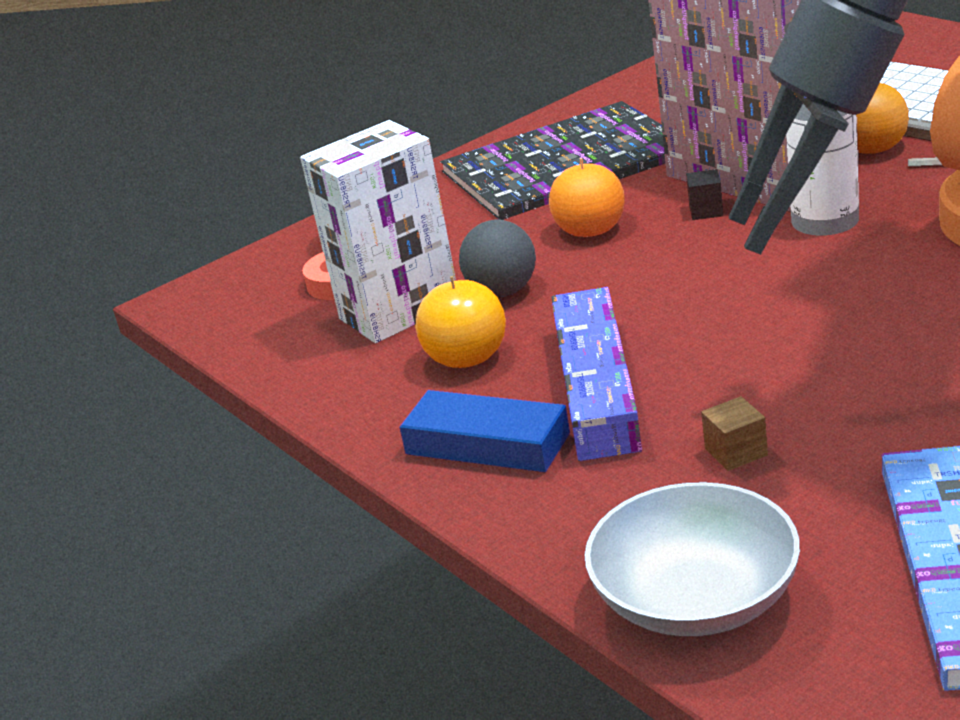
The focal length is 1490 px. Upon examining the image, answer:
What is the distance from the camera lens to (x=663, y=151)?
145.9cm

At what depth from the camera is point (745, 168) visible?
1.353m

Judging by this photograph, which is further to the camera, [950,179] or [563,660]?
[563,660]

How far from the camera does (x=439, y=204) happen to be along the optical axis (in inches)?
48.86

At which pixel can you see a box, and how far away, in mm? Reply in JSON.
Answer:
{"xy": [379, 226], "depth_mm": 1215}

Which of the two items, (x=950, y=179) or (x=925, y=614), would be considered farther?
(x=950, y=179)

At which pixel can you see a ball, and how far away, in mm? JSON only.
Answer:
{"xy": [498, 257], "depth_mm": 1246}

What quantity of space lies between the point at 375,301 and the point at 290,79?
2.698 m

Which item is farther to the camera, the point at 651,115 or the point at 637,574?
the point at 651,115

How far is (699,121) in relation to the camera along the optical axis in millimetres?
1369

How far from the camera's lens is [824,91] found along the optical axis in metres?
0.934

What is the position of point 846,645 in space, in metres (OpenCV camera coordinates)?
(0.214, 0.167, 0.871)

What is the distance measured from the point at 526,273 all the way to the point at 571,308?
9.2 centimetres

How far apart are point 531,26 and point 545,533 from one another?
303.0cm

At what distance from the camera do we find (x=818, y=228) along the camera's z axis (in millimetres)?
1288

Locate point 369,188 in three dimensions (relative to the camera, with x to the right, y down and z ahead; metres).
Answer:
(-0.089, -0.137, 1.196)

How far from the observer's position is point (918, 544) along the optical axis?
911 mm

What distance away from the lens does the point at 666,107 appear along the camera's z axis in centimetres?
139.3

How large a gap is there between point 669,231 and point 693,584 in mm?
485
